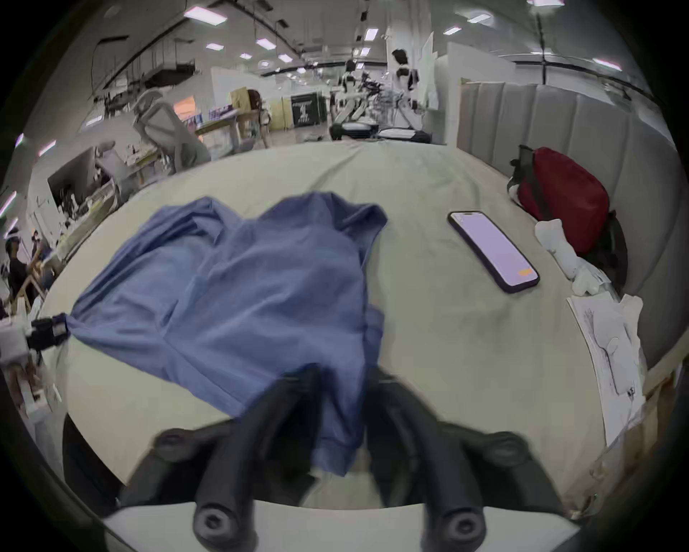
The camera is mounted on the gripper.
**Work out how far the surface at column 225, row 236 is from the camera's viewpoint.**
237 millimetres.

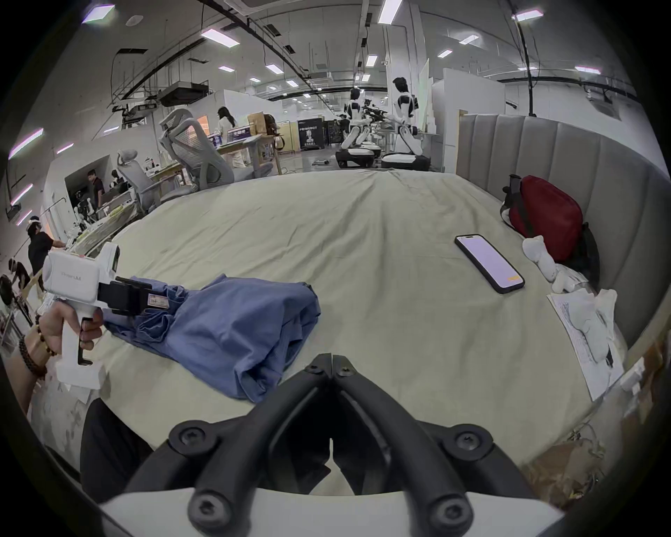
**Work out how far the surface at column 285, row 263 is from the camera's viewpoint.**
338 millimetres.

